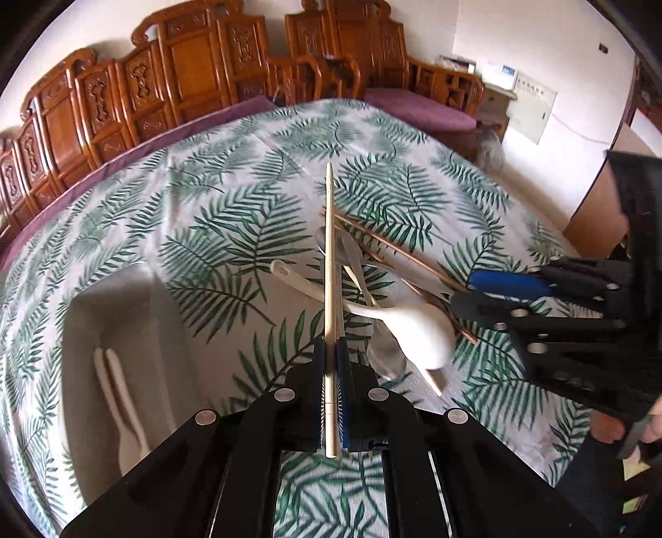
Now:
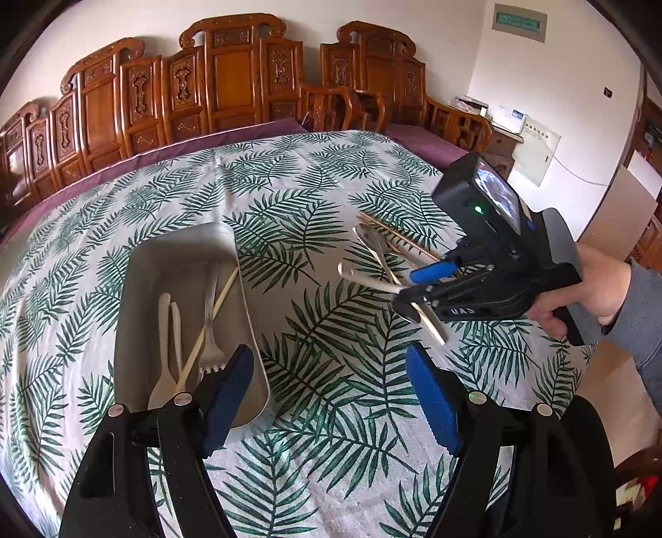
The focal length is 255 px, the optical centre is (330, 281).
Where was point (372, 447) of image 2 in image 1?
[347, 526]
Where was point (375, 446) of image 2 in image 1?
[349, 525]
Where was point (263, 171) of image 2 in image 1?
[215, 166]
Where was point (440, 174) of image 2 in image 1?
[430, 140]
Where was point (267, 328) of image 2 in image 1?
[213, 391]
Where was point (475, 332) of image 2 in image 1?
[484, 365]
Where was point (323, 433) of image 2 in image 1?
[288, 515]
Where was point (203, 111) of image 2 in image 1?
[167, 105]
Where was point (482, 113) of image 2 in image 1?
[470, 70]
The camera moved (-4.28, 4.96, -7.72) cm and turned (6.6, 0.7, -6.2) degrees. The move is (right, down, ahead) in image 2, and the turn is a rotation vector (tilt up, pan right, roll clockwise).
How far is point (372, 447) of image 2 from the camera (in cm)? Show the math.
Same point in image 1: (347, 526)
Lens distortion: too large to triangulate
Estimated depth: about 17.1 cm
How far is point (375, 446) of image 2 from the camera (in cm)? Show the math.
Same point in image 1: (349, 525)
Lens distortion: too large to triangulate
Estimated depth: about 17.1 cm
